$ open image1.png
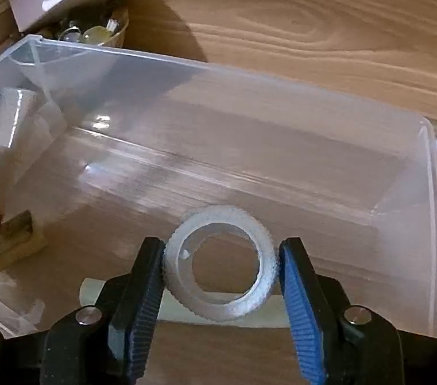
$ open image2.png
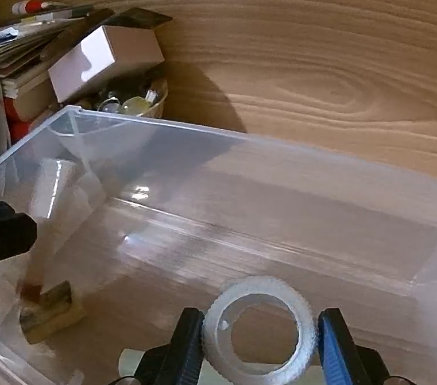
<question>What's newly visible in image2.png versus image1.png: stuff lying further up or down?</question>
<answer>up</answer>
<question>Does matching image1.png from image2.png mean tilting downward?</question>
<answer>yes</answer>
